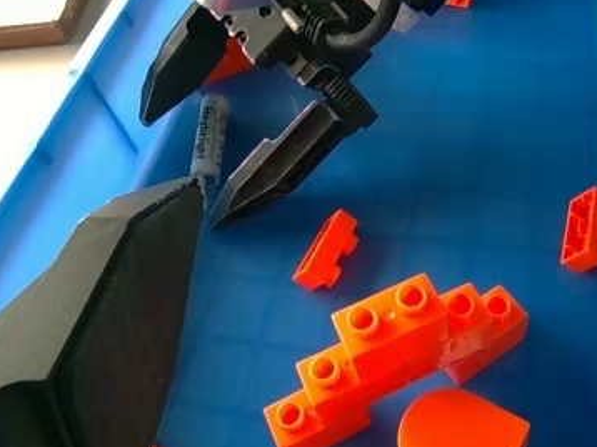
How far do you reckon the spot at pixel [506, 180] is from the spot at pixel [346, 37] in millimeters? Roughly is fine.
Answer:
103
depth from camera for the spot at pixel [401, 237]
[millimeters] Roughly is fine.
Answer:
258
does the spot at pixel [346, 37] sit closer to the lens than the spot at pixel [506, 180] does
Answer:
yes
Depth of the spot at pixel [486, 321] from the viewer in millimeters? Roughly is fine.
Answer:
195
